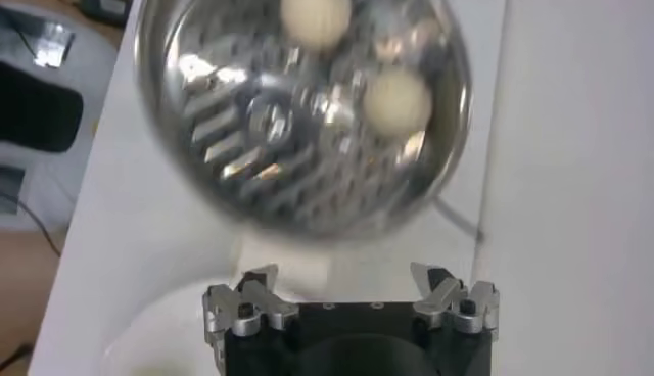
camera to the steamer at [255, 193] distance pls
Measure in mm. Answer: 339mm
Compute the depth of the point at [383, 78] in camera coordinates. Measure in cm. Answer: 34.8cm
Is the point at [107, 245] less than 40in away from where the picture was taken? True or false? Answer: true
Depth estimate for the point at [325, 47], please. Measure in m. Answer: 0.358m
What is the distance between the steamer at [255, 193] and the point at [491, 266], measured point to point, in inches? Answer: 16.3in
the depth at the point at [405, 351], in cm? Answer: 13.0cm
